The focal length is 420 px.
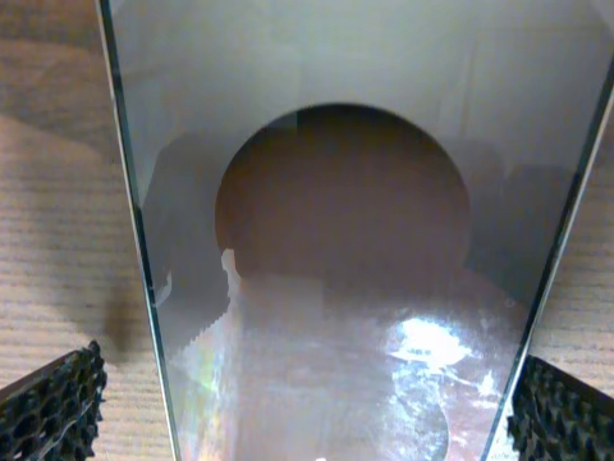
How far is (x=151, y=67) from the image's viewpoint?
67 mm

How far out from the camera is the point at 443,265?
0.079 m

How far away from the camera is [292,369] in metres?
0.092

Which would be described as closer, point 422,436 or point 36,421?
point 36,421

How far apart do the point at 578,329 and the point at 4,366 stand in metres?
0.140

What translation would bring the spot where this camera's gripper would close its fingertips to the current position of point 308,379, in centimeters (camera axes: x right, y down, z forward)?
(-0.1, 0.0, -0.2)

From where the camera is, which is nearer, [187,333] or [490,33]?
[490,33]

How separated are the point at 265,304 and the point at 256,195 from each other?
0.078 feet

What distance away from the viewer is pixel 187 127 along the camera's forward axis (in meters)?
0.071

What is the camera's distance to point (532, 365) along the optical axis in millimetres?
87

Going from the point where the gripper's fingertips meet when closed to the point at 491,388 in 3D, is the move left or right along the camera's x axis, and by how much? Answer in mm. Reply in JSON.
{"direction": "right", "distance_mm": 40}

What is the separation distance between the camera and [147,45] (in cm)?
6.5

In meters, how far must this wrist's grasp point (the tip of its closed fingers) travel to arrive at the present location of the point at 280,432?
0.018

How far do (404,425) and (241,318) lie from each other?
0.154ft

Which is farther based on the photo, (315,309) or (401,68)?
(315,309)

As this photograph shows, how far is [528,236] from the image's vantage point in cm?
7.6

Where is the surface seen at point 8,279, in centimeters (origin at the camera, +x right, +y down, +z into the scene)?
(-6.9, 1.1, 9.6)

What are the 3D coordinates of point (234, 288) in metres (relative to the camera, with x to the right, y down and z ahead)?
(-0.015, 0.012, 0.084)

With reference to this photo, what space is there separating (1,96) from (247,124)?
4.7 centimetres

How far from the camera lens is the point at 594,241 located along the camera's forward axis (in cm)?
8.1

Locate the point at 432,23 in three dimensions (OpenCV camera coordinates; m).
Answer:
(0.019, -0.031, 0.061)

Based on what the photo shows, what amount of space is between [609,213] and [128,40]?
0.298 feet

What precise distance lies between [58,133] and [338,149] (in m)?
0.054

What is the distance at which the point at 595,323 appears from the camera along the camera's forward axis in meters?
0.089
